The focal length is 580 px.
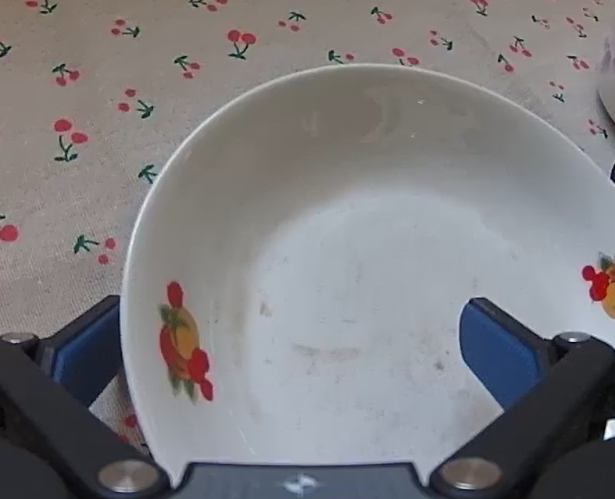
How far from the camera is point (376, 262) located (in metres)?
0.193

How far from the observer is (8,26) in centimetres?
20.1

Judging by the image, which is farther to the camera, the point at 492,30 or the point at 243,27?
the point at 492,30

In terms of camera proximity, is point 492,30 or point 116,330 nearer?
point 116,330

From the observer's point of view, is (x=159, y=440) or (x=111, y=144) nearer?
(x=159, y=440)

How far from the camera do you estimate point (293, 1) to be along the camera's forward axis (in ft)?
0.831

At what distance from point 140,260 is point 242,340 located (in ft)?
0.139

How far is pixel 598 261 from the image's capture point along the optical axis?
0.611ft

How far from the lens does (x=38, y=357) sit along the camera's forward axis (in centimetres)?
10.3

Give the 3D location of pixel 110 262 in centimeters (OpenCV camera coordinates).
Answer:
(-5.9, 0.5, 17.0)

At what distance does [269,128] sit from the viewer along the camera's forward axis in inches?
6.93

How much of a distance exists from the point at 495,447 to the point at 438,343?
120 mm

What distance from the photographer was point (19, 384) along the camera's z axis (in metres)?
0.083

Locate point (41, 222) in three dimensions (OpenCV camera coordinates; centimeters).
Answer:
(-8.3, -0.7, 17.0)

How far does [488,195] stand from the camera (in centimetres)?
20.1

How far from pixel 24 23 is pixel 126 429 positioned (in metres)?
0.164

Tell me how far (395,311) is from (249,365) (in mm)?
52

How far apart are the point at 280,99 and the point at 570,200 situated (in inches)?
4.22

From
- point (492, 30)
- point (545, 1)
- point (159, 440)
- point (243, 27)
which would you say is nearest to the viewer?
point (159, 440)

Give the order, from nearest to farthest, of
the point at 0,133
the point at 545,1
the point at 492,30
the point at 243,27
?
the point at 0,133, the point at 243,27, the point at 492,30, the point at 545,1

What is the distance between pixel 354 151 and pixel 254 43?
3.06 inches

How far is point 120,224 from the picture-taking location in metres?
0.177

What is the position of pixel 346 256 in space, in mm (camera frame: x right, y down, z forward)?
(13, 2, 190)
